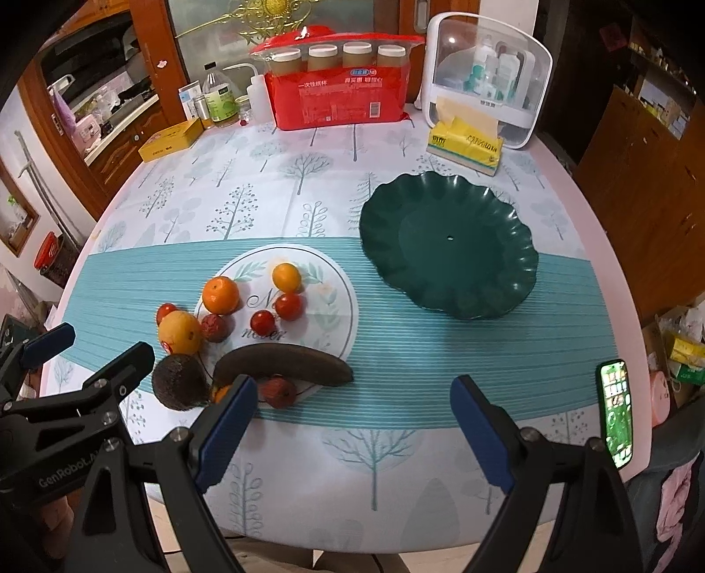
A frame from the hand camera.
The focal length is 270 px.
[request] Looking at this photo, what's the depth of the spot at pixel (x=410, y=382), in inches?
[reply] 10.0 inches
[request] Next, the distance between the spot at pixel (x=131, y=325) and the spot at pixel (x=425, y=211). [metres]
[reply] 0.452 metres
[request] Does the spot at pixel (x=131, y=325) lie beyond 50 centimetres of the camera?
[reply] no
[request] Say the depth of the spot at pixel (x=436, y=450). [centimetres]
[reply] 22.2 centimetres
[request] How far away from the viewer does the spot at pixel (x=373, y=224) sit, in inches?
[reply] 12.8 inches
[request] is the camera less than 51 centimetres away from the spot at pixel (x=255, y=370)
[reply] yes
